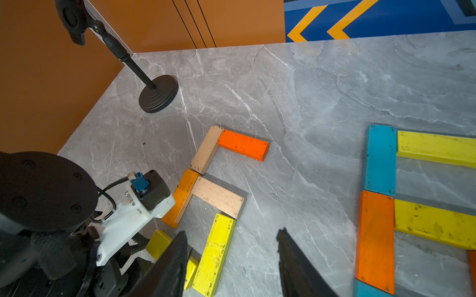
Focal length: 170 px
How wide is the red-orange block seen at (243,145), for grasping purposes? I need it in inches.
approx. 1.2 in
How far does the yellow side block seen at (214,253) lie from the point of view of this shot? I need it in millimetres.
approx. 224 mm
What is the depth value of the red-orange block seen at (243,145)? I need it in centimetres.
approx. 28.4 cm
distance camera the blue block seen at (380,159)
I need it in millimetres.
approx. 210 mm
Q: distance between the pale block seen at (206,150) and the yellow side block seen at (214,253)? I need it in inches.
approx. 6.0 in
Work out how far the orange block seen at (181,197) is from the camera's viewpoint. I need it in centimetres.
approx. 27.7 cm
